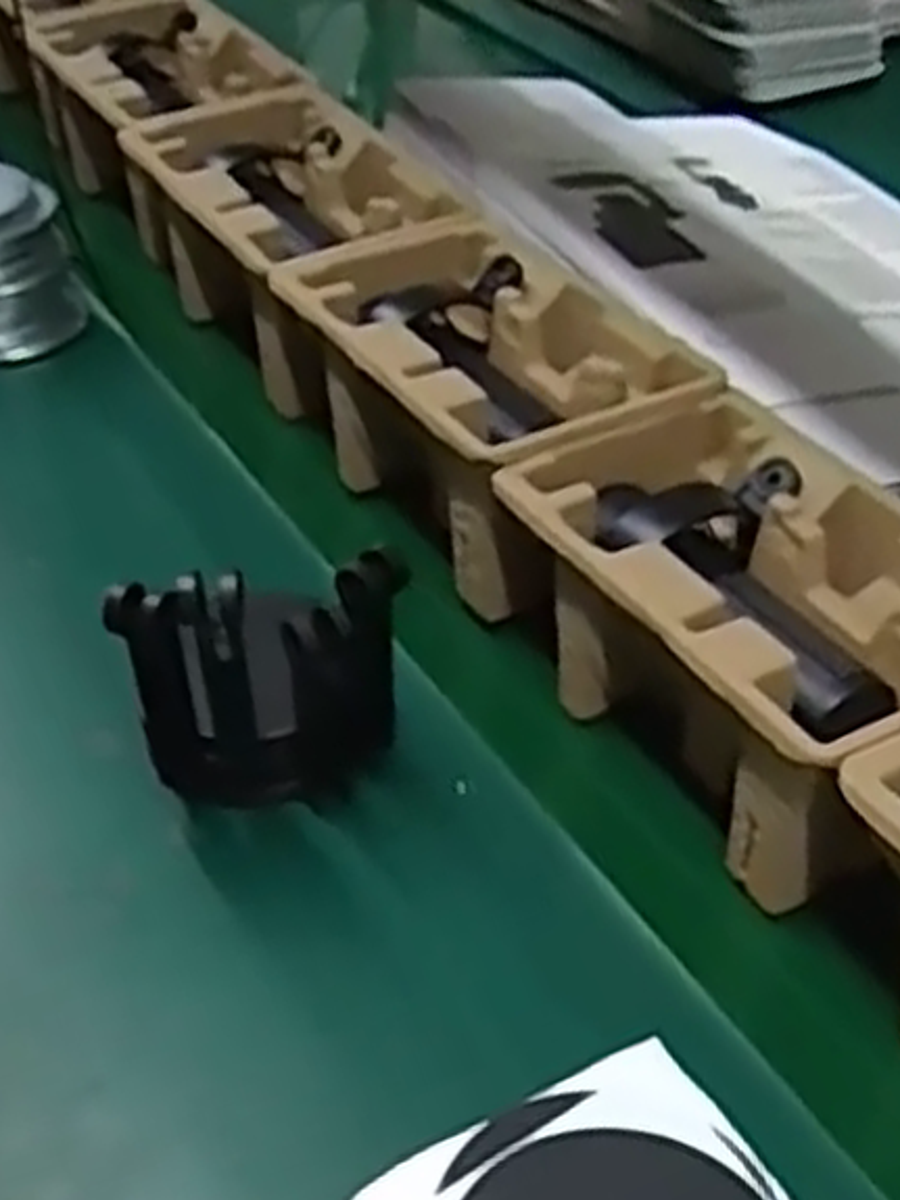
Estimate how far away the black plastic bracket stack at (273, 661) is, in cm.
63.2
